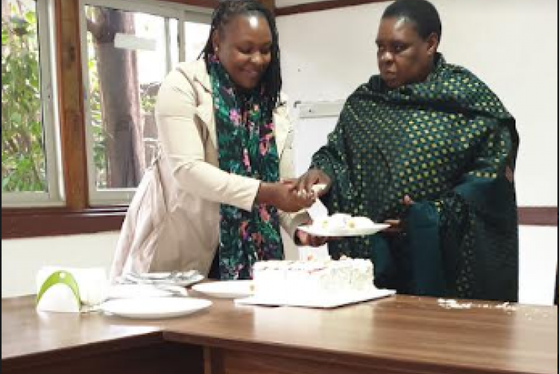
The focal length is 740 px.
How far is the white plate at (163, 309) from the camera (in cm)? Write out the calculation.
Edge pixels: (100, 307), (210, 306)
Actual span ≈ 19.6 cm
Span in the image = sqrt((210 - 100)^2 + (307 - 306)^2) = 110 px
Depth = focal length * actual span / span in the image = 740 * 19.6 / 110 = 131.9 cm
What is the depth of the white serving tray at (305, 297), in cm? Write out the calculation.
Edge pixels: (235, 302), (390, 296)
Actual span ≈ 28.3 cm
Span in the image = sqrt((390 - 235)^2 + (302 - 296)^2) = 155 px
Depth = focal length * actual span / span in the image = 740 * 28.3 / 155 = 135.1 cm
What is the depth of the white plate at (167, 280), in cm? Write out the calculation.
Edge pixels: (119, 282), (204, 278)
Actual span ≈ 18.2 cm
Span in the image = sqrt((204 - 119)^2 + (282 - 278)^2) = 85 px
Depth = focal length * actual span / span in the image = 740 * 18.2 / 85 = 158.4 cm
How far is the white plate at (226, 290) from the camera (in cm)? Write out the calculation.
Edge pixels: (191, 289), (254, 289)
Actual span ≈ 12.8 cm
Span in the image = 254 - 191 = 63 px
Depth = focal length * actual span / span in the image = 740 * 12.8 / 63 = 150.3 cm
